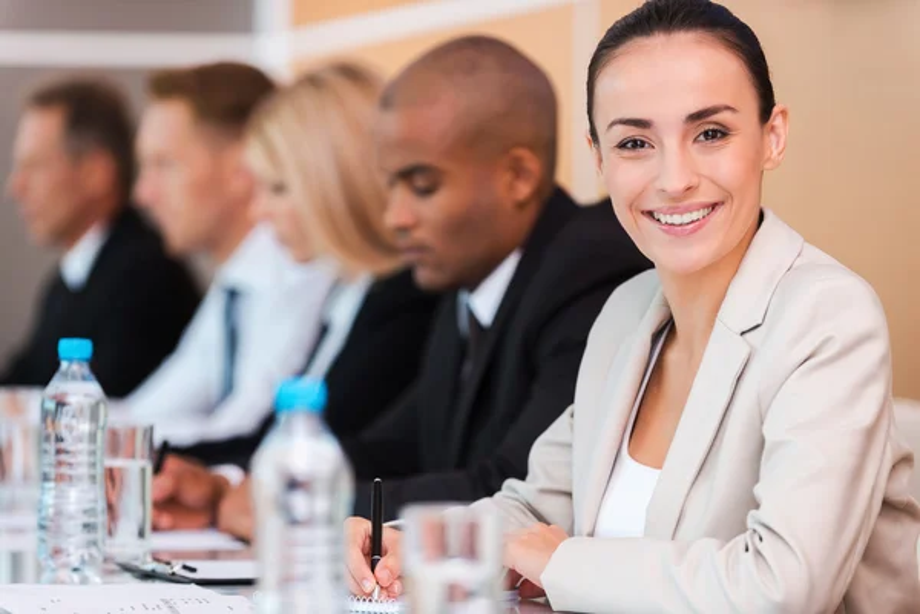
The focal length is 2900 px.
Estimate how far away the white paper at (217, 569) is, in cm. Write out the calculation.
Opposite edges: (176, 572), (257, 571)
Actual size ≈ 6.8 cm
Size in pixels = √((257 - 176)² + (572 - 571)²) = 81 px
Distance from the camera = focal length × actual size / size in pixels = 2900 × 6.8 / 81 = 243.5 cm
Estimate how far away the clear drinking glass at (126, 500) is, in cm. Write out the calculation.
Opposite edges: (129, 423), (125, 561)
Actual size ≈ 12.3 cm
Size in pixels = √((129 - 125)² + (561 - 423)²) = 138 px
Distance from the camera = focal length × actual size / size in pixels = 2900 × 12.3 / 138 = 258.5 cm
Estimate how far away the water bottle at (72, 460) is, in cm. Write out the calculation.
Opposite edges: (72, 337), (70, 582)
Actual size ≈ 21.7 cm
Size in pixels = √((72 - 70)² + (582 - 337)²) = 245 px
Distance from the camera = focal length × actual size / size in pixels = 2900 × 21.7 / 245 = 256.9 cm
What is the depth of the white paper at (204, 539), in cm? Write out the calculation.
Opposite edges: (150, 544), (244, 543)
Actual size ≈ 8.8 cm
Size in pixels = √((244 - 150)² + (544 - 543)²) = 94 px
Distance from the camera = focal length × actual size / size in pixels = 2900 × 8.8 / 94 = 271.5 cm
